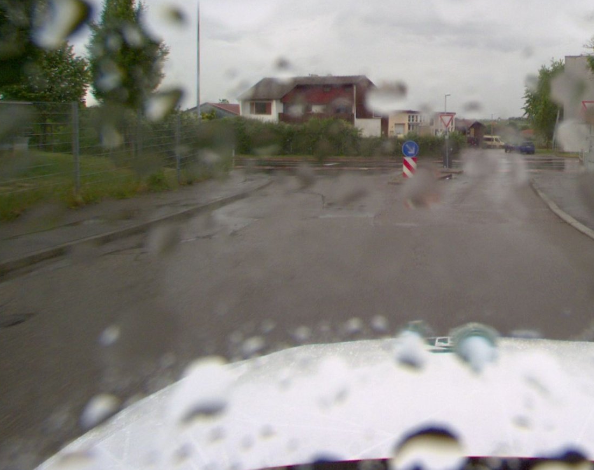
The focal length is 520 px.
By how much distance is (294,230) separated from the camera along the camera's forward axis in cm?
958

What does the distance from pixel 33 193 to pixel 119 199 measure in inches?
92.4

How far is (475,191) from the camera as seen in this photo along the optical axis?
1460cm

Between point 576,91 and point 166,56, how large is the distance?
47628 millimetres

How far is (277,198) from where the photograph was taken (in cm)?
1452

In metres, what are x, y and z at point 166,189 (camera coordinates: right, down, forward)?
(-3.35, -1.34, 15.93)

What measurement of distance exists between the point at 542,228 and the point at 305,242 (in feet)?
13.0

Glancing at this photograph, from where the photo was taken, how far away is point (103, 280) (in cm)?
688

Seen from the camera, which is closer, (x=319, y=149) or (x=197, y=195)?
(x=197, y=195)

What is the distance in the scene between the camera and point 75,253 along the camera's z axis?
8397 millimetres

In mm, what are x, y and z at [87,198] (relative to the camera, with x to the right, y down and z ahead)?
(-4208, -898, 12788)

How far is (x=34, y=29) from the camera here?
12.9 m

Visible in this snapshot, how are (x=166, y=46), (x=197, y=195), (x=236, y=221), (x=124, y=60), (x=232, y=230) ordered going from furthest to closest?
(x=166, y=46) > (x=124, y=60) > (x=197, y=195) > (x=236, y=221) > (x=232, y=230)

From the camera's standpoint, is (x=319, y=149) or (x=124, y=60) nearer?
(x=124, y=60)

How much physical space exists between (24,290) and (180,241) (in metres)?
2.80

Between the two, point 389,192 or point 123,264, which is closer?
point 123,264

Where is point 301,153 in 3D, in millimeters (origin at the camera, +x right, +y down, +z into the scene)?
(660, -7522, 49921)

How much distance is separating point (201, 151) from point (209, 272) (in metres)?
14.7

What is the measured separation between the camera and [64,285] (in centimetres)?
677

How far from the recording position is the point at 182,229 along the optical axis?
417 inches

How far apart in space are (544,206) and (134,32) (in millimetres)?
14220

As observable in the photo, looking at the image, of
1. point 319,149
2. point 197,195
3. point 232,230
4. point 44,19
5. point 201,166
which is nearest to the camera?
point 232,230

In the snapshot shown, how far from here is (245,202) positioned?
13.9 metres
